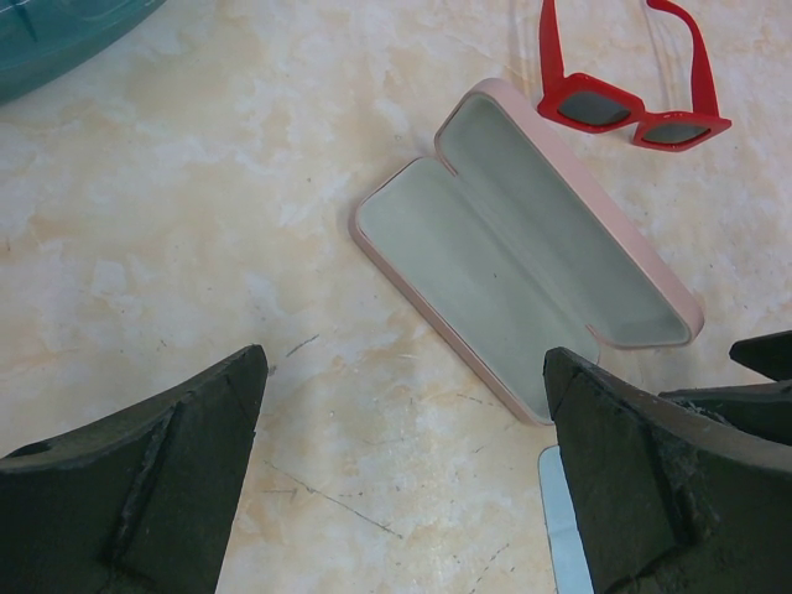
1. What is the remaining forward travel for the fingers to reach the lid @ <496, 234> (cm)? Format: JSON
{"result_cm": 14.0}
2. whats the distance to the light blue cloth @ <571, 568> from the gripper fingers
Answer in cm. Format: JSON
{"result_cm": 19.5}
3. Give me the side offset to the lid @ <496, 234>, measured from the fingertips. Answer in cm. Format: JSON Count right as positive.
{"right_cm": 5.6}
